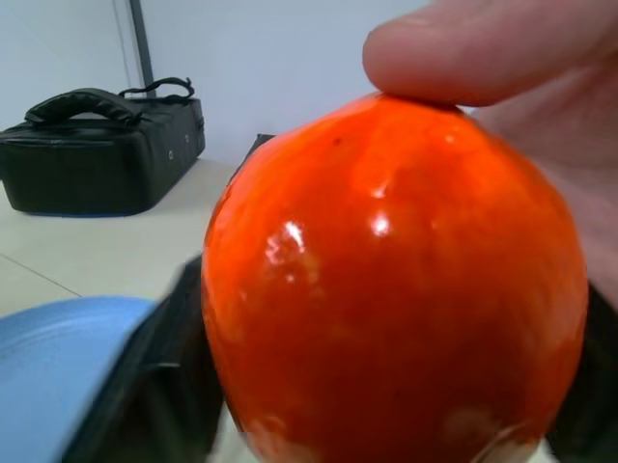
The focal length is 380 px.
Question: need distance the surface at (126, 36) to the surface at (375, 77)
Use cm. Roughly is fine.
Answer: ~97 cm

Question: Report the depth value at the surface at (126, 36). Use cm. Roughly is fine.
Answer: ~84 cm

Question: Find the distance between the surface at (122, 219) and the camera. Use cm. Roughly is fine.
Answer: ~51 cm

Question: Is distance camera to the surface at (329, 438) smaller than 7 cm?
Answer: yep

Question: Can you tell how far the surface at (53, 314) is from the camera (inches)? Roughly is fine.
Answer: ~12 in

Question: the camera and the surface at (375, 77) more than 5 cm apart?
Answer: yep

